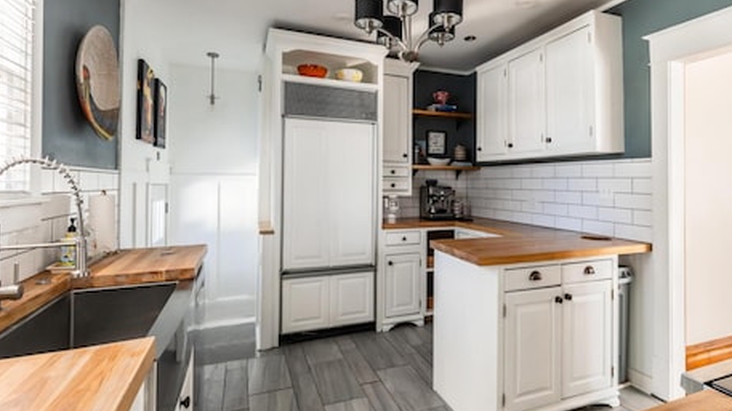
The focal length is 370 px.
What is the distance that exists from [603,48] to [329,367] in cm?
276

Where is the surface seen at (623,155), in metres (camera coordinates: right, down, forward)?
(1.68, -0.33, 2.41)

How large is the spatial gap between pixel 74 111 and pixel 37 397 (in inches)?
63.7

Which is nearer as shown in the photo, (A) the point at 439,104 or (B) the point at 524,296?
(B) the point at 524,296

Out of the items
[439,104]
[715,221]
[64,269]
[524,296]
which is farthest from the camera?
[439,104]

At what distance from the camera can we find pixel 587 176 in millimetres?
2694

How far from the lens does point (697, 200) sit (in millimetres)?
2314

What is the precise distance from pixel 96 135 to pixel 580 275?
2697 mm

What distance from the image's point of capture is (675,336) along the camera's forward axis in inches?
84.5

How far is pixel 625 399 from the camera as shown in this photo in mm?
2196

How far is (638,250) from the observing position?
2.15 m

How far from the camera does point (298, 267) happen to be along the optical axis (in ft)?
9.68

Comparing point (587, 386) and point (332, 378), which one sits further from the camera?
point (332, 378)

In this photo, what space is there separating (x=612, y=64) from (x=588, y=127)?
43cm

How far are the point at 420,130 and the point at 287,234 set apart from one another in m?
1.88

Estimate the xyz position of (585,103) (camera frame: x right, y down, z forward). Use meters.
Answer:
(1.44, -0.67, 2.41)

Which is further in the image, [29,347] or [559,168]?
[559,168]

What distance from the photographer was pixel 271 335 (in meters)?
2.87

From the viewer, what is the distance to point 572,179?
2.83 metres

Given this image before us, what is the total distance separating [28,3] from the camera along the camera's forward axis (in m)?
1.39

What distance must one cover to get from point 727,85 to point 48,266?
12.7 feet

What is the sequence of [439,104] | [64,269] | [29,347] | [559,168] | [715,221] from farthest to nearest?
[439,104], [559,168], [715,221], [64,269], [29,347]

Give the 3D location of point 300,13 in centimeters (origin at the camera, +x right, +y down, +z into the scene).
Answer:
(-48, -141, 271)
